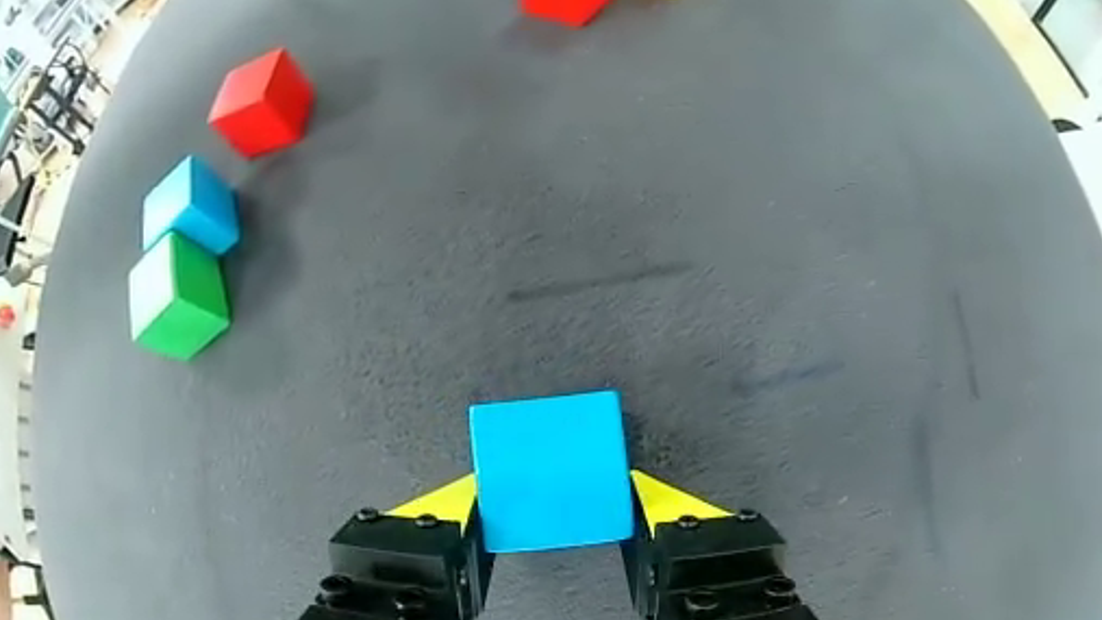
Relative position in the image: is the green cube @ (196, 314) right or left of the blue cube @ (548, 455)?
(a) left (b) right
(a) left

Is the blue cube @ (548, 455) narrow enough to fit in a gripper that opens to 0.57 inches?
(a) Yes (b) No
(b) No

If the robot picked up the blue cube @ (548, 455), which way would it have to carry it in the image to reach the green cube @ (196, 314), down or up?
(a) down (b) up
(b) up

